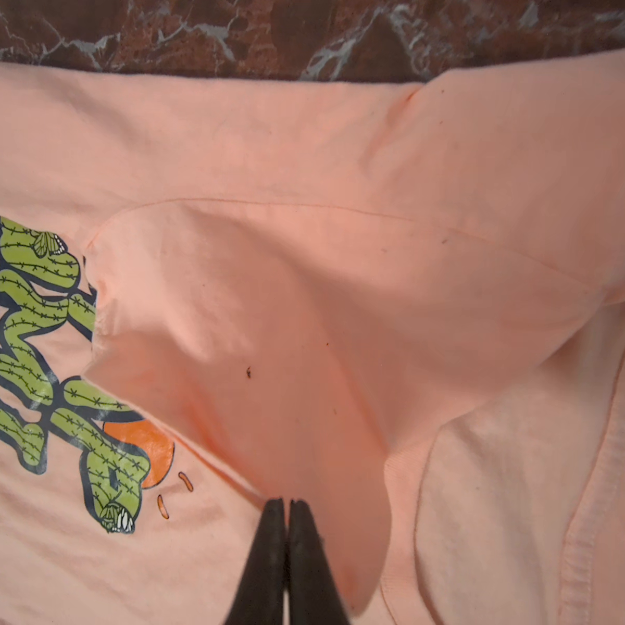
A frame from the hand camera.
need to line the fingers up with the peach-pink t-shirt near (400, 302), which way, left or right?
Right.
remaining TCP advance to the peach-pink t-shirt near (400, 302)? A rough figure will do.
8 centimeters.
Based on the hand-eye camera, up or down to aim at the peach-pink t-shirt near (400, 302)?
Up.
